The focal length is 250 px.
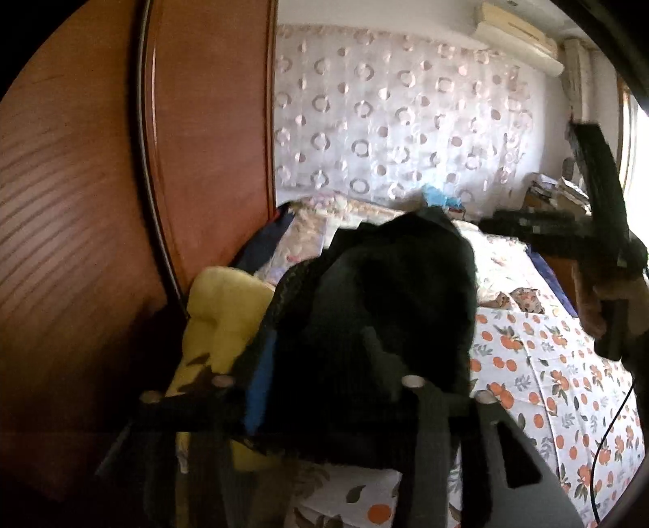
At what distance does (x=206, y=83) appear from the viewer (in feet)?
1.543

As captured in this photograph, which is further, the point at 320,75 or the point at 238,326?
the point at 320,75

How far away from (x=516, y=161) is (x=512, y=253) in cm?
110.3

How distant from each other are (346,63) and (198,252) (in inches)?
67.48

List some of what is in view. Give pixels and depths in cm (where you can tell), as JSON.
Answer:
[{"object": "black garment", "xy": [385, 308], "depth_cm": 17.6}, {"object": "cluttered side table", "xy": [556, 190]}, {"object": "yellow cushion", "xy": [227, 317], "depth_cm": 32.8}, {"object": "circle-patterned curtain", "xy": [405, 121], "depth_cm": 157.9}, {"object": "orange-print bedsheet", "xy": [568, 365]}]

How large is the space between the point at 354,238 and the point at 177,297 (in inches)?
19.10

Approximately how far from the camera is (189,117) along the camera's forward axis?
0.459 meters

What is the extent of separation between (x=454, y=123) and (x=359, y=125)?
0.741m

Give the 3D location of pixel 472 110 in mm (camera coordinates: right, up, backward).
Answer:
(1138, 1183, -1402)

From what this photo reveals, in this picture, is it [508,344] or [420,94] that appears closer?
[508,344]

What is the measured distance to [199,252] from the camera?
610 mm

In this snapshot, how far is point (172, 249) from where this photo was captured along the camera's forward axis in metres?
0.480

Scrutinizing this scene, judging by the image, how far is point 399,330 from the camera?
0.548 feet

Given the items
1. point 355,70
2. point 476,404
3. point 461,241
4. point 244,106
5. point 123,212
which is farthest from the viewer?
point 355,70

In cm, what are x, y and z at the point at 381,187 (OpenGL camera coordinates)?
(45.2, 60.5, -188.4)

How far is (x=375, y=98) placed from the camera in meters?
1.522

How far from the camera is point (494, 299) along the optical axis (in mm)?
720

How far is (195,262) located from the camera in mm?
594
